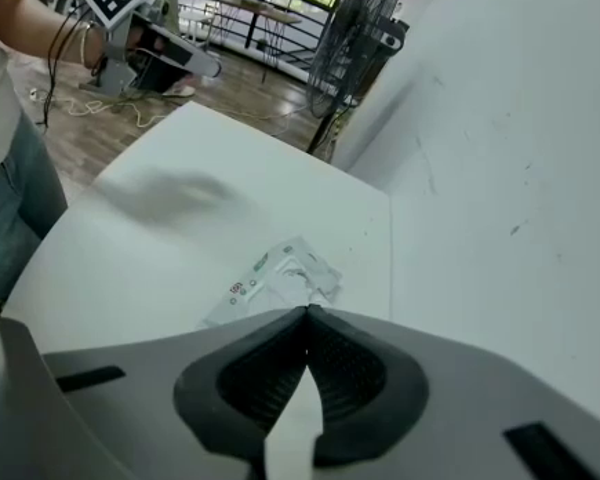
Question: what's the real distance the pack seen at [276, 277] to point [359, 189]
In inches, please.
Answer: The straight-line distance between the pack seen at [276, 277] and point [359, 189] is 12.9 inches.

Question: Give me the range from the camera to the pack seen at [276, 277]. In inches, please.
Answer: The camera sees the pack seen at [276, 277] at a depth of 11.1 inches.

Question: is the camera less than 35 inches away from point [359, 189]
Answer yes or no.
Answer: Yes

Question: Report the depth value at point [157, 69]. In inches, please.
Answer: Seen from the camera, point [157, 69] lies at a depth of 7.4 inches.

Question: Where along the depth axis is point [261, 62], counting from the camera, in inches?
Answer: The depth at point [261, 62] is 81.5 inches.

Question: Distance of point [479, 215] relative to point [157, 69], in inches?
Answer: A string stretched from point [157, 69] to point [479, 215] would measure 19.8 inches.

